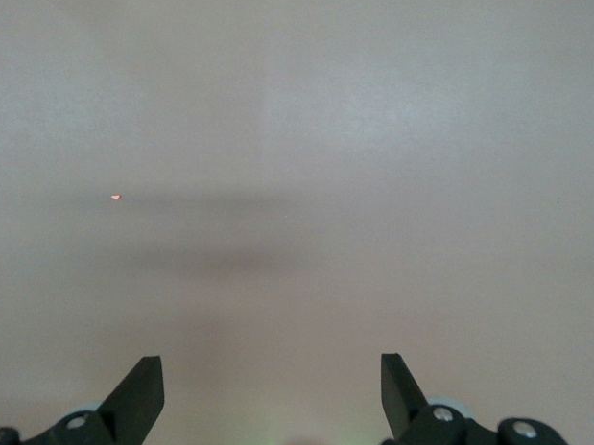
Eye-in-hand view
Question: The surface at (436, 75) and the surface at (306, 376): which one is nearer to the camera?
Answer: the surface at (436, 75)

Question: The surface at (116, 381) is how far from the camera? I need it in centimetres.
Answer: 68.3cm

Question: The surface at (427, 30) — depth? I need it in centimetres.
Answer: 54.3cm

